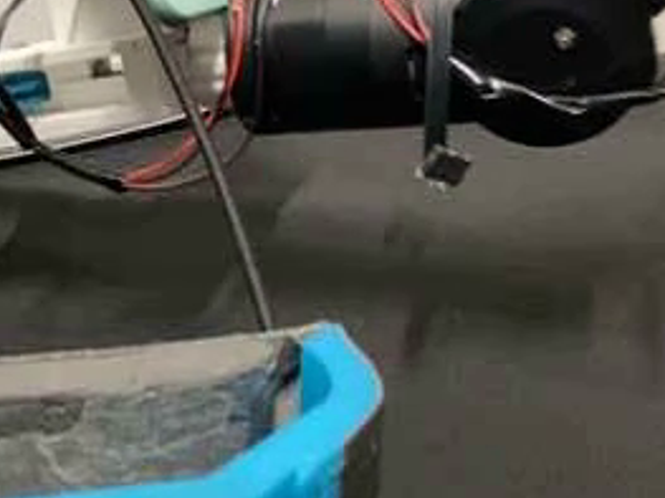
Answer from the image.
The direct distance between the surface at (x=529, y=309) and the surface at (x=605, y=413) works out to 3 inches.
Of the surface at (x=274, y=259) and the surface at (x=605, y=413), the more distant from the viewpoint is the surface at (x=274, y=259).
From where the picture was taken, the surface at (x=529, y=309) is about 18 inches away.
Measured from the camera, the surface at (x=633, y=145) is 23 inches away.
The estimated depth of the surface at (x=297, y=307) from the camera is 18 inches.
